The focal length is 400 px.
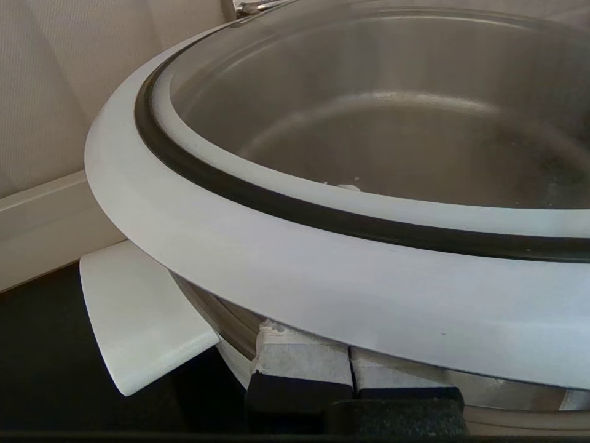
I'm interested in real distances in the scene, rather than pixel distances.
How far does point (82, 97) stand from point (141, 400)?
231 mm

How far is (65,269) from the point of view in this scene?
302 millimetres

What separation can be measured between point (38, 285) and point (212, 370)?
0.511ft

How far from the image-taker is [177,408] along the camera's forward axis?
0.225m

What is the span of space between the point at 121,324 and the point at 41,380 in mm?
128

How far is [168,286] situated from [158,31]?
23.2 cm

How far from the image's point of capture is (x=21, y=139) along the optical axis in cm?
31.0

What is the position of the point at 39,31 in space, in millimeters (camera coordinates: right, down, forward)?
(-178, -132, 278)

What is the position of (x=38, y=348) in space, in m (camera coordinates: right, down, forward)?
(-0.167, 0.083, 0.258)

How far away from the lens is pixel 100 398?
233mm

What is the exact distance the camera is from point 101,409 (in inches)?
9.03

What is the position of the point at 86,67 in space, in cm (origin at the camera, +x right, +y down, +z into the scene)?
(-15.9, -11.7, 30.4)

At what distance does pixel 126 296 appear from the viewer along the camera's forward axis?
17.3 cm

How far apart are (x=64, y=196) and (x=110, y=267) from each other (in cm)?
19.3

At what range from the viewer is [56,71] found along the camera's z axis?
0.296m

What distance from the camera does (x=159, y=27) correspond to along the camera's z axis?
1.031 ft

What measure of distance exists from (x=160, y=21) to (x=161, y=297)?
23.9 cm

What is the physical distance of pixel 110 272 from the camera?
0.181m
